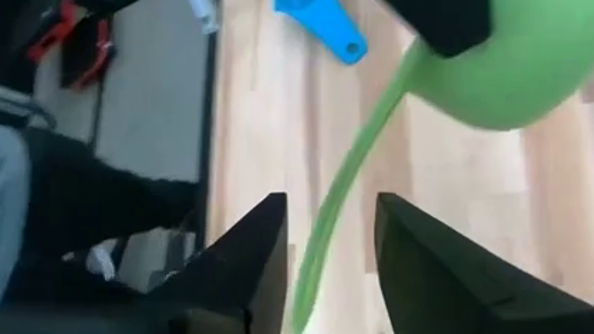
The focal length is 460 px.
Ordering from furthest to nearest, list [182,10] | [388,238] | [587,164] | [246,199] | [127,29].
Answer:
[127,29], [182,10], [246,199], [587,164], [388,238]

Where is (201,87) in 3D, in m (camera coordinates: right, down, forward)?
(-0.120, -0.100, 0.568)

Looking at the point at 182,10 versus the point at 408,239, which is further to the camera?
the point at 182,10

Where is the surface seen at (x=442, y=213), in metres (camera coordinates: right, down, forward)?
(0.116, 0.037, 0.372)

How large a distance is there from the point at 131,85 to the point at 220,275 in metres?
2.21

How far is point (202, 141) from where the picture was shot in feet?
1.77

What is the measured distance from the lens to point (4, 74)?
238.8cm

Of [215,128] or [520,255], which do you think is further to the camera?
[215,128]

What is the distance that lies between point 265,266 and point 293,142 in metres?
0.40

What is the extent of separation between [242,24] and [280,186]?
0.703 ft

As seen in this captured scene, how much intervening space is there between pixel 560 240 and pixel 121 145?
197.8 cm

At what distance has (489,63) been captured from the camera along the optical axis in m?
0.09

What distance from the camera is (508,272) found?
0.229 ft

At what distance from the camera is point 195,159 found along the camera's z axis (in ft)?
1.79

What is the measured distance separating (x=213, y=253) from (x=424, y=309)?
0.04 m

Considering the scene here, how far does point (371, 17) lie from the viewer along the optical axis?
0.45m

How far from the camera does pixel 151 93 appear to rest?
2.01m

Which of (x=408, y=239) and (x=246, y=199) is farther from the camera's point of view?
(x=246, y=199)

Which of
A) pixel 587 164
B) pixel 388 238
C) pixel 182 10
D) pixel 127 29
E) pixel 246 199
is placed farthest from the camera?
pixel 127 29

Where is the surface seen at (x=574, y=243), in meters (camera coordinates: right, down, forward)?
(0.189, 0.052, 0.318)

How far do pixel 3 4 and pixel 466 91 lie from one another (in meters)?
2.97

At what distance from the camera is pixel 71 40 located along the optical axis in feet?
7.82

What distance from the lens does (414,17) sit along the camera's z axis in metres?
0.08
